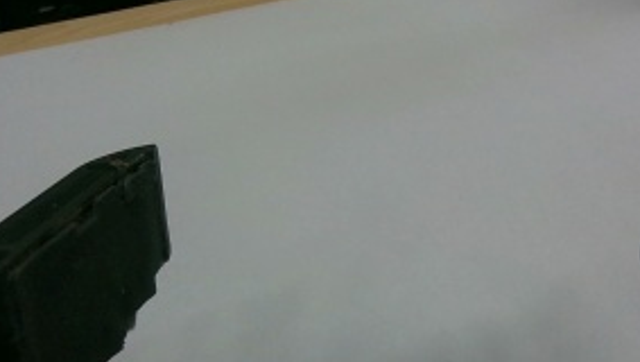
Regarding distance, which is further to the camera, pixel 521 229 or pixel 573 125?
pixel 573 125

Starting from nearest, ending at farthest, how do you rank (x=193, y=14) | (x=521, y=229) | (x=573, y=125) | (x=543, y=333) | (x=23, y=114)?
(x=543, y=333), (x=521, y=229), (x=573, y=125), (x=23, y=114), (x=193, y=14)

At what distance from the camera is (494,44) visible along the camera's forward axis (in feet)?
1.06

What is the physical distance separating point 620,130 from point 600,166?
0.04m

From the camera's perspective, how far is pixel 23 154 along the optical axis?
26.7 cm

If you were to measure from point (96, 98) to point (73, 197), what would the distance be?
0.833ft

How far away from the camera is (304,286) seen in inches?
7.59

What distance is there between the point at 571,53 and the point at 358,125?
0.16 metres

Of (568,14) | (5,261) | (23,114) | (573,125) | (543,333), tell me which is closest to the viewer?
(5,261)

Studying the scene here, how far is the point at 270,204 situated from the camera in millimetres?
227

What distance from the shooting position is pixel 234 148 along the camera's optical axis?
0.848ft

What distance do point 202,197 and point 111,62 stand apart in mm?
161

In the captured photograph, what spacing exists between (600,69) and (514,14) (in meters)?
0.09

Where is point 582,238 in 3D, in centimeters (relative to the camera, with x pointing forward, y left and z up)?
(19.7, -10.9, -2.4)

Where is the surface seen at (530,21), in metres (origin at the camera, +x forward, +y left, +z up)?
(0.343, -0.155, 0.117)

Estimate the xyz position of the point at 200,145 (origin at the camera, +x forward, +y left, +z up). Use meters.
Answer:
(0.263, 0.062, 0.019)

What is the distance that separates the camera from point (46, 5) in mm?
1791

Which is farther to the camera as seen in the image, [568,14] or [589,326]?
[568,14]

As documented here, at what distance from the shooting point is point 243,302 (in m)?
0.19

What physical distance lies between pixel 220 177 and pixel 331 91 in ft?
0.29

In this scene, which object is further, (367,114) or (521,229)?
(367,114)

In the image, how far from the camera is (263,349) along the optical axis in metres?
0.17

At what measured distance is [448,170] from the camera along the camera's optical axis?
0.23 meters
